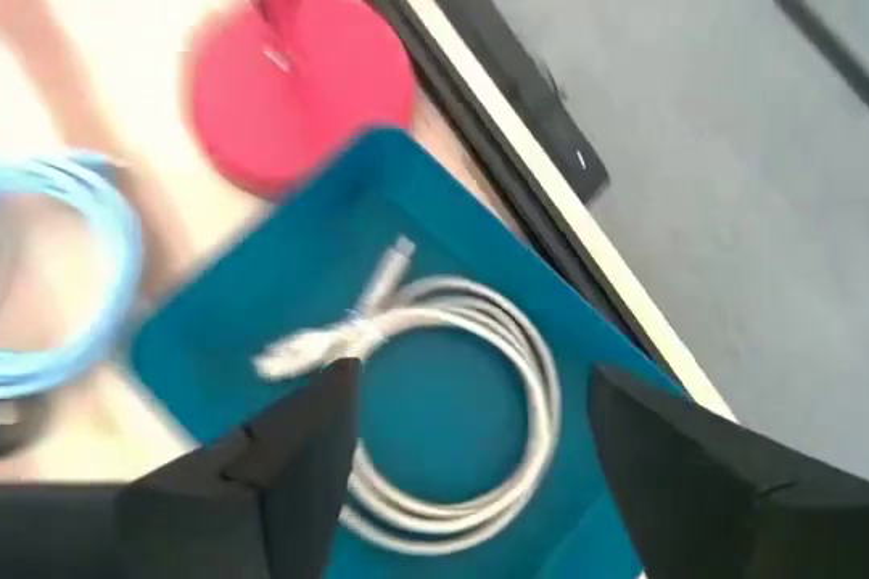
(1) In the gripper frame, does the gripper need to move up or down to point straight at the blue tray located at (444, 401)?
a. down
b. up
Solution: a
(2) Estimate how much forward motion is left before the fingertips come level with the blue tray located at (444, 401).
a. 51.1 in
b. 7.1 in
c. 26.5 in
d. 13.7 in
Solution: b
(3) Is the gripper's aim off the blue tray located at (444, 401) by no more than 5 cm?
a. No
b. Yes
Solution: a
